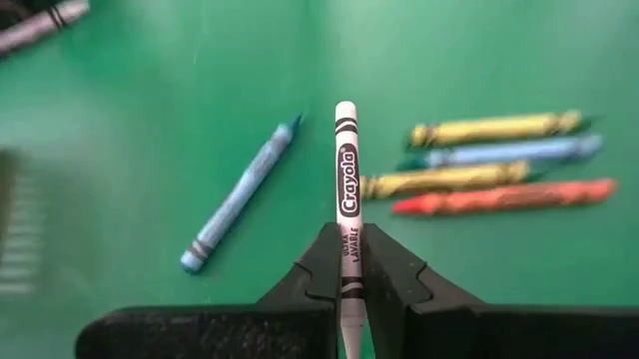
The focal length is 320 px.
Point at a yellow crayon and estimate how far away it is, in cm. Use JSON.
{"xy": [495, 129], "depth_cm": 15.2}
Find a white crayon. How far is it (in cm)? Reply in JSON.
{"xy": [346, 156], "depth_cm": 11.1}
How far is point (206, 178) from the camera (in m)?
0.158
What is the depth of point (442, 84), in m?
0.174
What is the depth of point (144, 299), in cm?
13.4
